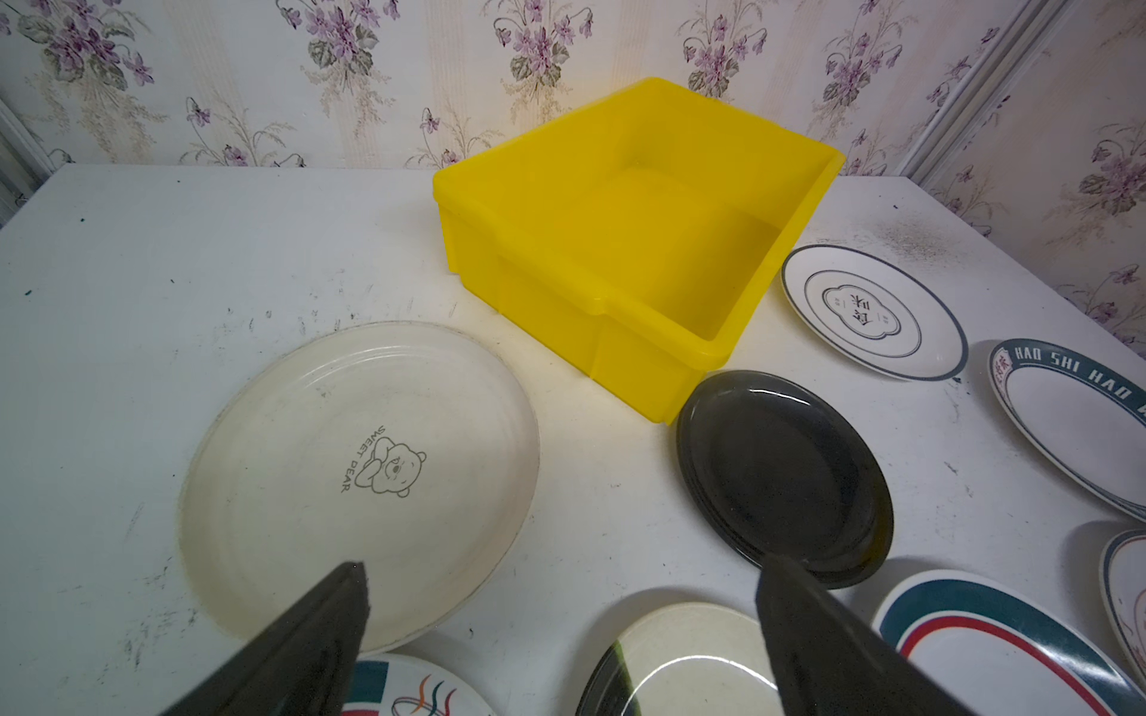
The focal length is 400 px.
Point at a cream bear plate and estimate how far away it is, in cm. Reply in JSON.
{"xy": [359, 472], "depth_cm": 25.9}
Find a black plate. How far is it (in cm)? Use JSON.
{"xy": [784, 477], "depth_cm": 29.7}
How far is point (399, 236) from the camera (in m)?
0.408
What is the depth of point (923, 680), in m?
0.060
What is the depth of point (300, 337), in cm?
32.1
